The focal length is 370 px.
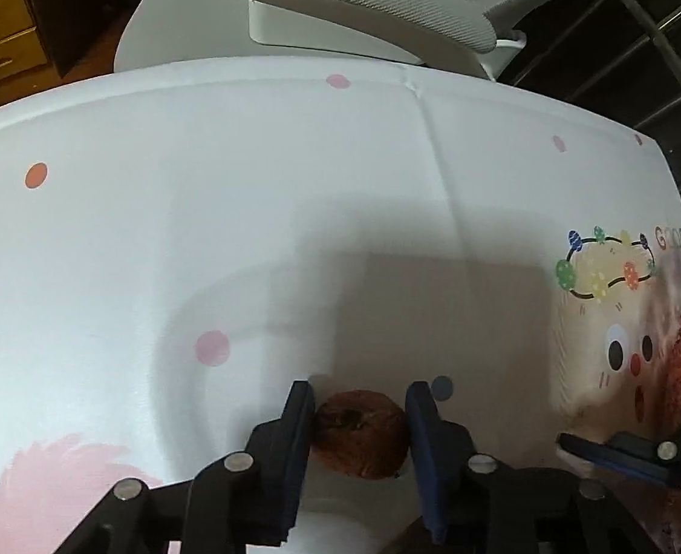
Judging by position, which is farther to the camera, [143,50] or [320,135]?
[143,50]

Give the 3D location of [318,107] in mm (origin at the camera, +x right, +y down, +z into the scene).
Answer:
(-10, -77, 158)

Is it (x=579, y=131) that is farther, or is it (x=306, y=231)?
(x=579, y=131)

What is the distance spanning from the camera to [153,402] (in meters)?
0.11

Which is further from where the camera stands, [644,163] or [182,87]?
[644,163]

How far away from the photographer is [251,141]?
0.14 m

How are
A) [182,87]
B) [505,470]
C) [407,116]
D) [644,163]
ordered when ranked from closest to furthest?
[505,470]
[182,87]
[407,116]
[644,163]

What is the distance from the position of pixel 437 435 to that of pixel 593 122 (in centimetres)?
27.8

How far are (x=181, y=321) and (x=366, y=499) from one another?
0.310 feet

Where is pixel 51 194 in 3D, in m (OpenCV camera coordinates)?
(-0.120, -0.037, 0.118)

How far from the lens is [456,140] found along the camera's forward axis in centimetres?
17.4

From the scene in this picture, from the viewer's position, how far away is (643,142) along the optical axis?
0.26 metres

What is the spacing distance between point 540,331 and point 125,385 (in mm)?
180

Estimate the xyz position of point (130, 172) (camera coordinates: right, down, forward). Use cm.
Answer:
(-8.4, -4.3, 12.9)

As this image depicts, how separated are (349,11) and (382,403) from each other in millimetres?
215

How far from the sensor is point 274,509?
0.219 feet

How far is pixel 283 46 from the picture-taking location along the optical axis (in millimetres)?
385

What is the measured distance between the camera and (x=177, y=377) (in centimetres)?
11.7

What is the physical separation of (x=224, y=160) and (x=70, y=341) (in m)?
0.09

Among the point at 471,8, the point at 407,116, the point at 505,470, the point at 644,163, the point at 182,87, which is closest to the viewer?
the point at 505,470

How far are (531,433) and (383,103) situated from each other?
17.3cm

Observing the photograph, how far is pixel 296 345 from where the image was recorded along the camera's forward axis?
13.0 centimetres

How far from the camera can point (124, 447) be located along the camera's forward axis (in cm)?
10.5
